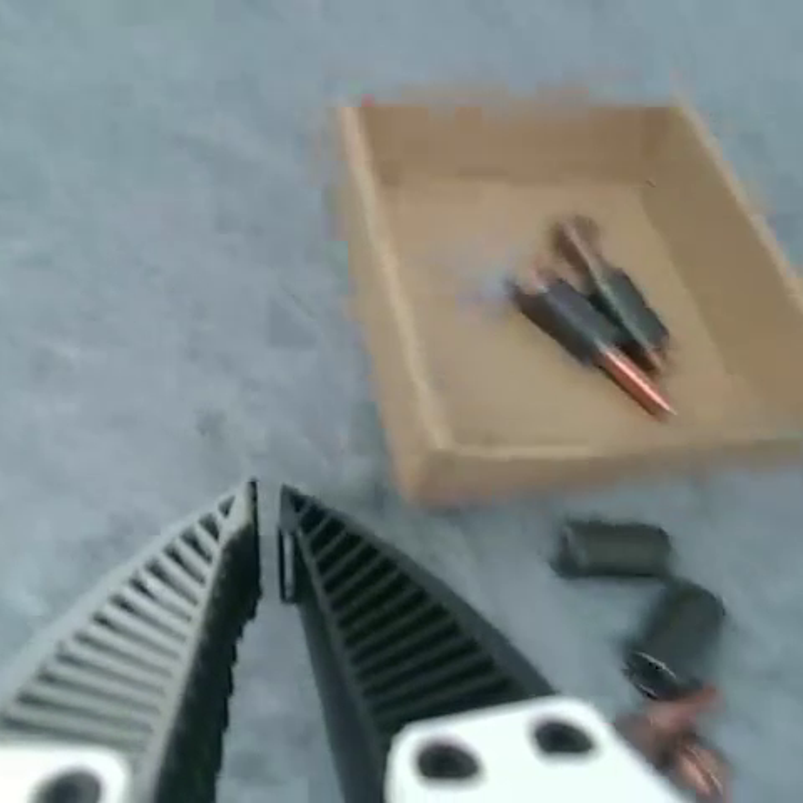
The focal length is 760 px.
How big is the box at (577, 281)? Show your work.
Real size ≈ 14.9 cm
Edges: (358, 311), (782, 254)
Apparent size = √((782 - 358)² + (311 - 254)²) = 428 px
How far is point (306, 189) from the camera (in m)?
0.271
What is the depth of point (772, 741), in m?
0.215
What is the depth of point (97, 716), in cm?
8.2
